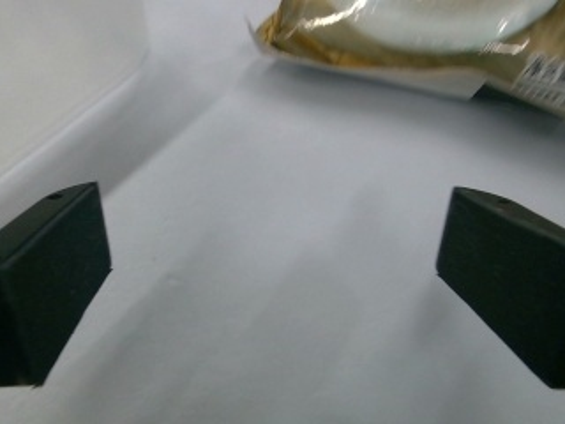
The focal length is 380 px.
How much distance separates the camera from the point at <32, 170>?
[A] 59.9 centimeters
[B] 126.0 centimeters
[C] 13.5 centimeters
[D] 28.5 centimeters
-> [C]
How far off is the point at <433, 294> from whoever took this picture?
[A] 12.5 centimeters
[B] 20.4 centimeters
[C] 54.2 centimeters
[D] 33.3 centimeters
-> [A]
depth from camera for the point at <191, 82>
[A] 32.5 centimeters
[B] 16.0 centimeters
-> [B]
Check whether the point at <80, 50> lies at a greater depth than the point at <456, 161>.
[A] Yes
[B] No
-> [B]
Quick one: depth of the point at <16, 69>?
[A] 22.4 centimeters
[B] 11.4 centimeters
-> [B]
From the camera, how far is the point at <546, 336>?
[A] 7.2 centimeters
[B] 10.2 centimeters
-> [A]
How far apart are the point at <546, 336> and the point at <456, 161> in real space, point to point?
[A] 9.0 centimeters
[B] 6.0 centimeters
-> [A]
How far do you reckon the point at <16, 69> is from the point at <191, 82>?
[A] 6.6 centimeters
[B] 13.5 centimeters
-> [A]
